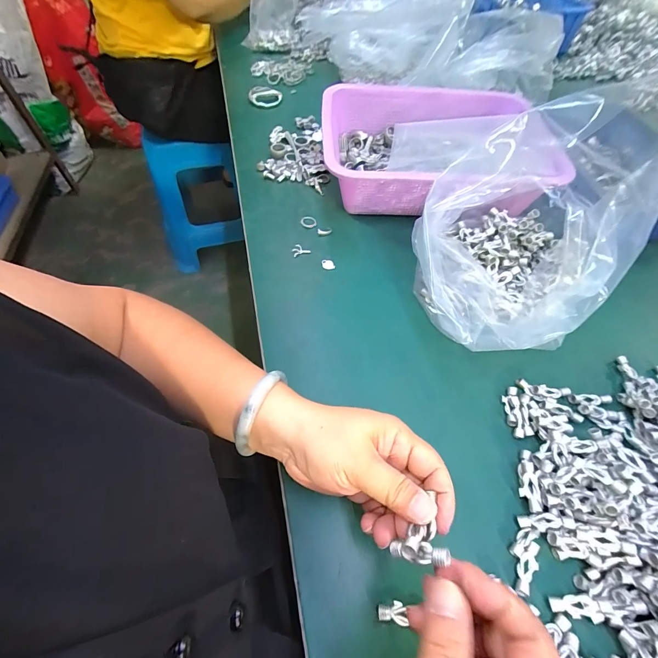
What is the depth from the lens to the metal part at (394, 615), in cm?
23.2
